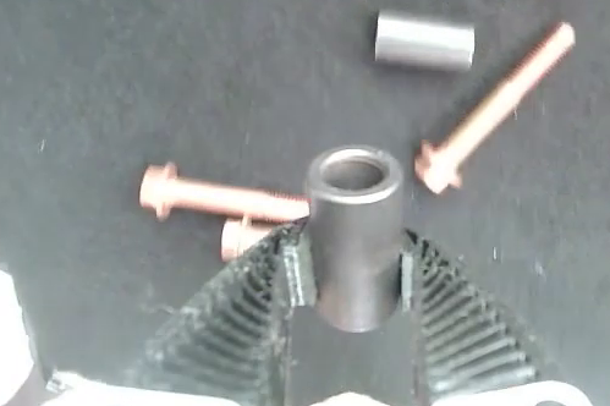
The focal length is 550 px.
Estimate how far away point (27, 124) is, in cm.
22.5
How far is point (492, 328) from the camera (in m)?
0.093
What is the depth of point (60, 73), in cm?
21.9
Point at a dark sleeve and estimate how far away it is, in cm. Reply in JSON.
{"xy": [356, 220], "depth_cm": 10.5}
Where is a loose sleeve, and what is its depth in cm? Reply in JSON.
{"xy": [426, 40], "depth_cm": 20.0}
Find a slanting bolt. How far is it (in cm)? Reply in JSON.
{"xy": [499, 104], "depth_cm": 20.8}
